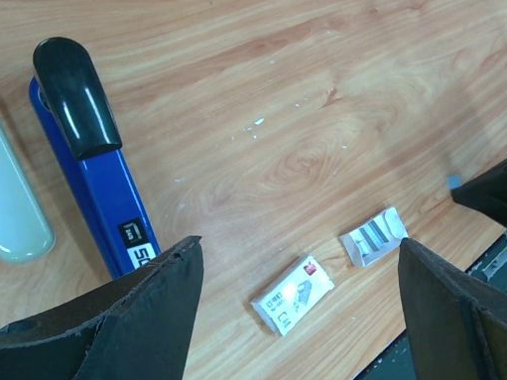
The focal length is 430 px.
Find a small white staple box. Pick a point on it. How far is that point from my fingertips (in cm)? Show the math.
Where the fingertips would meet: at (299, 244), depth ≈ 14.9 cm
Small white staple box: at (288, 299), depth ≈ 30.1 cm
Forward = object depth − fingertip depth = 30.1 − 14.9 = 15.2 cm
Right of the fingertips ≈ -0.9 cm
Down from the fingertips ≈ 5.6 cm
Straight-line distance = √(forward² + right² + down²) = √(15.2² + (-0.9)² + 5.6²) = 16.2 cm
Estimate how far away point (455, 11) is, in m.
0.474
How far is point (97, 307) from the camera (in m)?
0.084
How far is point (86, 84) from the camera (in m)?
0.221
